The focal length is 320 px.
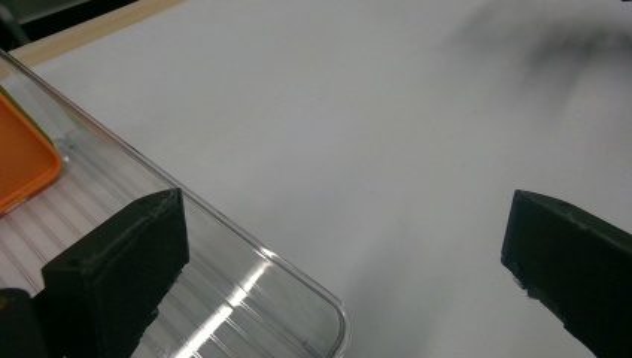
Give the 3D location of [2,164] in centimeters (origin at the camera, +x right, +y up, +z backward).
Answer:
(-18.9, 0.9, -19.4)

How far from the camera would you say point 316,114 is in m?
0.266

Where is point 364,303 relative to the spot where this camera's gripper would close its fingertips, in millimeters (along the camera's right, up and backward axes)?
(16, -59, -59)

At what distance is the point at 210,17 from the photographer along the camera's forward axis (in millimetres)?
368

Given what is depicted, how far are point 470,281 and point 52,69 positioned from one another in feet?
1.271

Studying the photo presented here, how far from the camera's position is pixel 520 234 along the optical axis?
0.268 ft

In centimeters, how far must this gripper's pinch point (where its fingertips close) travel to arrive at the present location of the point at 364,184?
11.1

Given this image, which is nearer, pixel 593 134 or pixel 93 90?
pixel 593 134

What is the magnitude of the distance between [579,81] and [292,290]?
0.323m

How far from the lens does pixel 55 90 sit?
273 mm

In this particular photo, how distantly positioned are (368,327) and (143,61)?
307mm

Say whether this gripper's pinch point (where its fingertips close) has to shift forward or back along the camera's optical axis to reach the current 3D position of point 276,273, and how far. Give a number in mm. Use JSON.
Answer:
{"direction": "forward", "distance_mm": 69}

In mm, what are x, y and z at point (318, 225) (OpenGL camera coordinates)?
(1, -29, -202)

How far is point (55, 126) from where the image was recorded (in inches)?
9.96

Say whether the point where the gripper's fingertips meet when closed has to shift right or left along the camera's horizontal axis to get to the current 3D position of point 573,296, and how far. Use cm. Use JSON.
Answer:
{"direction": "right", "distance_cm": 4.7}

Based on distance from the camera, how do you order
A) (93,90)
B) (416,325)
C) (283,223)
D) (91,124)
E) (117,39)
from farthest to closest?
(117,39), (93,90), (91,124), (283,223), (416,325)

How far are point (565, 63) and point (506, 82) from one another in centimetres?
7.9

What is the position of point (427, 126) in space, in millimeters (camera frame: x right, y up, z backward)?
(89, 43, -259)

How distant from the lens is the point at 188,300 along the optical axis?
0.561 ft

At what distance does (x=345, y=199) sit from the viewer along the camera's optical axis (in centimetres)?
21.4

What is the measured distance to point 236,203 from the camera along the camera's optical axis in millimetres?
211

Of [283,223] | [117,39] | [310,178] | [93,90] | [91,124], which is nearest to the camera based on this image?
[283,223]

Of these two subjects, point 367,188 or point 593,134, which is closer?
point 367,188

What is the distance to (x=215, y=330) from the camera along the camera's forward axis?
0.162 metres

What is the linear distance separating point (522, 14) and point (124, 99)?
0.440 meters

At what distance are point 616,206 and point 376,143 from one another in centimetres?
16.3

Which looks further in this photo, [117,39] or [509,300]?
[117,39]
